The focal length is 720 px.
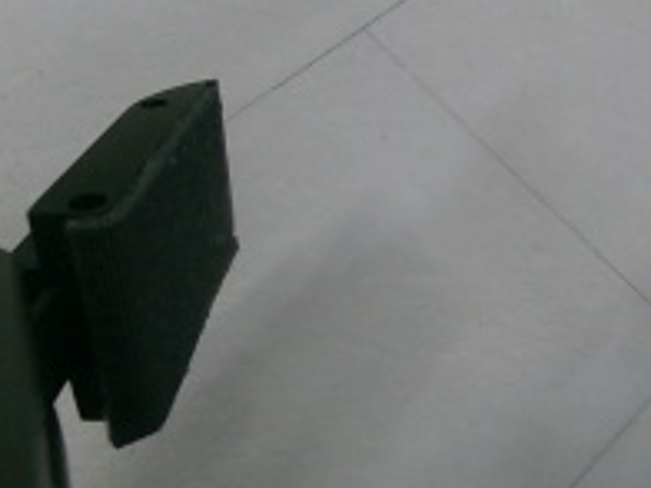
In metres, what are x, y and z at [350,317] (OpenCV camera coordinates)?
(0.005, 0.013, 0.130)

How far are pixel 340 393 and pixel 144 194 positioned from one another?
57 mm

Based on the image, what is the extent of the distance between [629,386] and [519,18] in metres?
0.08

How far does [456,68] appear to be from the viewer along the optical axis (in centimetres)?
14.9

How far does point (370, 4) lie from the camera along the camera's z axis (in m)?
0.15

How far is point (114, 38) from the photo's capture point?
152mm

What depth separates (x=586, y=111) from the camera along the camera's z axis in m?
0.14

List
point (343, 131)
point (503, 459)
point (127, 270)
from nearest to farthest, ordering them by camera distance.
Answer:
point (127, 270) < point (503, 459) < point (343, 131)

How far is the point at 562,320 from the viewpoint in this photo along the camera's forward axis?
0.13 meters

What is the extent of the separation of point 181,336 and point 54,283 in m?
0.02

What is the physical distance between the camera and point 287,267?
0.439 feet

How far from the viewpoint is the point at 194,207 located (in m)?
0.10

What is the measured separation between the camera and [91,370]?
8.7 cm

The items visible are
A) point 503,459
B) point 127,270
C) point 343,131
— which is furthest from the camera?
point 343,131

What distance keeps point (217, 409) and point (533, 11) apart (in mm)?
106

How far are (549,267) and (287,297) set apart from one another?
1.93 inches

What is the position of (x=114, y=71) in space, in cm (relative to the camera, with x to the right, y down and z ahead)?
(-4.2, -3.5, 14.9)

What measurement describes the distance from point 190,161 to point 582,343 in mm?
77

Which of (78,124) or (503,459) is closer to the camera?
(503,459)

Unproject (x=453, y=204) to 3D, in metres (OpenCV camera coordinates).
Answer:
(0.025, -0.008, 0.138)

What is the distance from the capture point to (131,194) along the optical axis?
8.2 centimetres

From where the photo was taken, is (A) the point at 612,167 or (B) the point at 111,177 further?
(A) the point at 612,167
